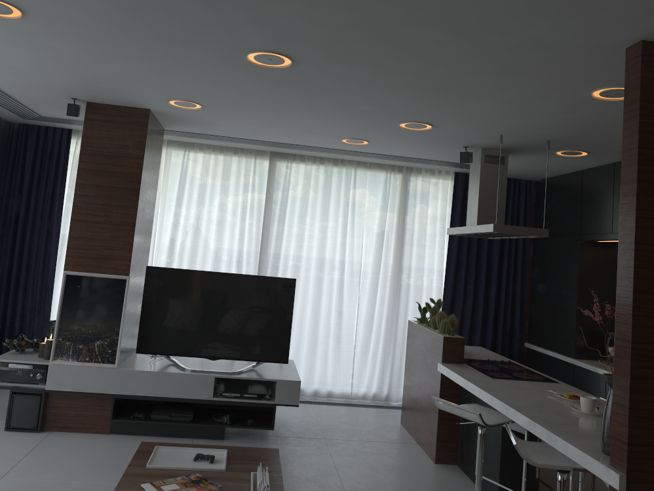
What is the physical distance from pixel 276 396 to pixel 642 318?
297 centimetres

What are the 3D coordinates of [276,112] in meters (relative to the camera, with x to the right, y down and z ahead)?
(-0.38, -1.01, 4.33)

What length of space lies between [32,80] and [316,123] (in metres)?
2.10

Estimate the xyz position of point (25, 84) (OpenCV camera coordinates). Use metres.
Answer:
(-2.23, -1.18, 4.17)

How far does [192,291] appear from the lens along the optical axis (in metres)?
4.80

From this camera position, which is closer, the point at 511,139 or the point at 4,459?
the point at 4,459

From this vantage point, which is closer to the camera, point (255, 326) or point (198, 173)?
point (255, 326)

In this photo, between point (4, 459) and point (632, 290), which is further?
point (4, 459)

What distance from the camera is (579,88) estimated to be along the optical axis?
3143mm

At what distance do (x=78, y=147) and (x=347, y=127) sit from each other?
3.06 meters

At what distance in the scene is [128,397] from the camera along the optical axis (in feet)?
14.9

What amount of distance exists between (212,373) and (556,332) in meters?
3.40

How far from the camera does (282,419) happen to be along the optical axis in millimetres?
5388

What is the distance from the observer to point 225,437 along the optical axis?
4758 mm

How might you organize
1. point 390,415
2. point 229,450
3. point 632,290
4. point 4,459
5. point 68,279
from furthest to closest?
point 390,415, point 68,279, point 4,459, point 229,450, point 632,290

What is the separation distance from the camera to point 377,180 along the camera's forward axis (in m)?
6.35

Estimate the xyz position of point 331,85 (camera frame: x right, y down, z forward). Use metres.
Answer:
(0.03, -0.98, 3.50)

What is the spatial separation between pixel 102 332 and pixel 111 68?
6.77 feet

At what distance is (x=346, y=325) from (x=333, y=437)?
151cm

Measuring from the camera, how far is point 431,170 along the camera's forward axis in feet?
21.2

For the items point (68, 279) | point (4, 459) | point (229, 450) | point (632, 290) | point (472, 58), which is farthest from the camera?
point (68, 279)

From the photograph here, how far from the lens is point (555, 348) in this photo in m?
5.86

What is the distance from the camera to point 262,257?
20.3 feet
